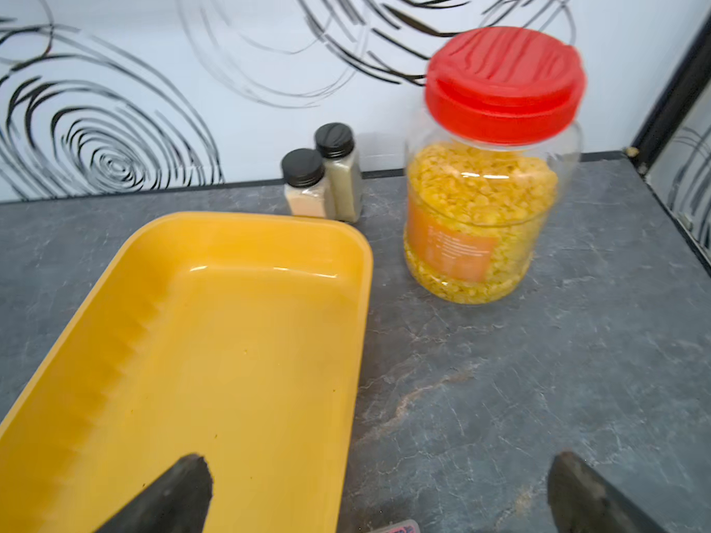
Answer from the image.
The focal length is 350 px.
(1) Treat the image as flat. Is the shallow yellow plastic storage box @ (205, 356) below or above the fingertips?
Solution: Above
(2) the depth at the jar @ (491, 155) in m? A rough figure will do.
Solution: 0.25 m
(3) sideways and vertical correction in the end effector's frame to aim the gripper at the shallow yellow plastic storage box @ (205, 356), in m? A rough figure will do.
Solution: Left: 0.17 m and down: 0.13 m
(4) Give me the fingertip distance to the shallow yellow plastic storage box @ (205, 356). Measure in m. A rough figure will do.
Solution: 0.30 m
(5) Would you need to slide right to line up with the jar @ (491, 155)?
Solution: Yes
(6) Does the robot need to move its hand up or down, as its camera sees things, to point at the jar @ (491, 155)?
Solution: Up
